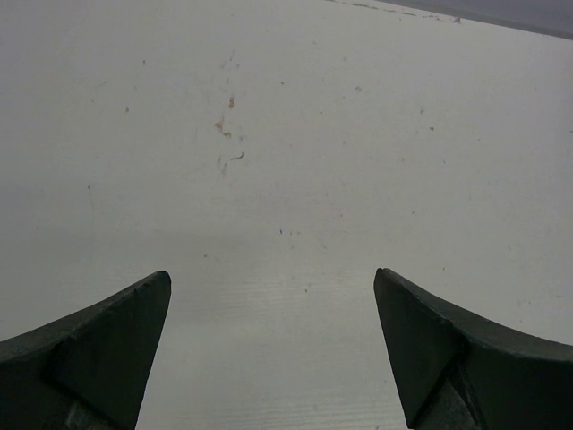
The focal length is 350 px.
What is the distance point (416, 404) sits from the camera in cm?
10.3

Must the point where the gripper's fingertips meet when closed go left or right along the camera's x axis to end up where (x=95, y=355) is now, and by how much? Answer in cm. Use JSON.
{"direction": "left", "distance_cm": 4.3}

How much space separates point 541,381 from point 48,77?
0.433m

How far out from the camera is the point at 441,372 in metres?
0.087

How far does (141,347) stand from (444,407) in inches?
3.73

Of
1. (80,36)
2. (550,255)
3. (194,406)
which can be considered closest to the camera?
(194,406)

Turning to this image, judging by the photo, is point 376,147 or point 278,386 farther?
point 376,147

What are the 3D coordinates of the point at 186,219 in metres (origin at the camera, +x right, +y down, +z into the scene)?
(-0.100, 0.001, 0.331)

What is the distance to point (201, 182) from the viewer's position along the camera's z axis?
346 millimetres

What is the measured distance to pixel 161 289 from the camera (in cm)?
13.7

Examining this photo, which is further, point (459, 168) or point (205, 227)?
point (459, 168)

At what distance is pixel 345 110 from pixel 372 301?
0.224 metres

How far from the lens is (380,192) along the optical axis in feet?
1.297

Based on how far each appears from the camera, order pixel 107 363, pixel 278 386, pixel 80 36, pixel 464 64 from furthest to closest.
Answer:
1. pixel 464 64
2. pixel 80 36
3. pixel 278 386
4. pixel 107 363

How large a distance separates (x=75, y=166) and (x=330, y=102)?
11.03 inches

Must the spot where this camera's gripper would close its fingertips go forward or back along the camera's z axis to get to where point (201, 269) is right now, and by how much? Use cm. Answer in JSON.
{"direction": "forward", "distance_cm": 17.3}

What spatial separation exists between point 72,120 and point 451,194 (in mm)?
419

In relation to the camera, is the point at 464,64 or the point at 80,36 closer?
the point at 80,36

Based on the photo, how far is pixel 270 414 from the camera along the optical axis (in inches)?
11.72

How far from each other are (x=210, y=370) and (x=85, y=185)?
201 millimetres

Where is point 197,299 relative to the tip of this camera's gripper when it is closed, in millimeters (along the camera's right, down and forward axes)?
(-77, 49, 163)

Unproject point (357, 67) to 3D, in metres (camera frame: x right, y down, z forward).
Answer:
(0.084, -0.193, 0.446)

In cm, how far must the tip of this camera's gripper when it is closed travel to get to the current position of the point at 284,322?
19.1

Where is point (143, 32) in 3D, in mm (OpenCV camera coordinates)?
(-165, -205, 383)

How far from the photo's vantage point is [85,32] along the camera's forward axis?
0.365 m

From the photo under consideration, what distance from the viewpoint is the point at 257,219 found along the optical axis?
34.9 cm

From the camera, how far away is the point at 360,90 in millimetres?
436
